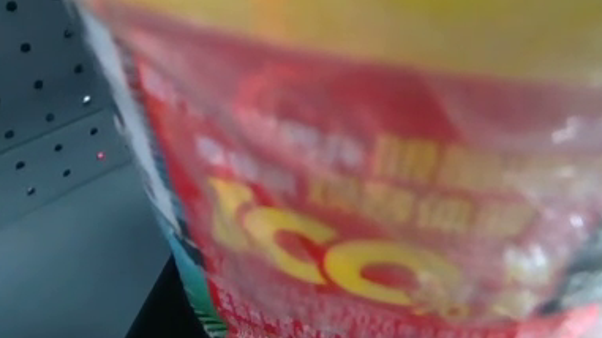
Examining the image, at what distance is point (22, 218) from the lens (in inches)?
14.06

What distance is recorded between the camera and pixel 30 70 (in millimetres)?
317

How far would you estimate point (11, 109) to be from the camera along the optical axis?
1.047 feet

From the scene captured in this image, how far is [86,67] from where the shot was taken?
34.1 cm

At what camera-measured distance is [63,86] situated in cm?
33.6

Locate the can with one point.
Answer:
(414, 190)
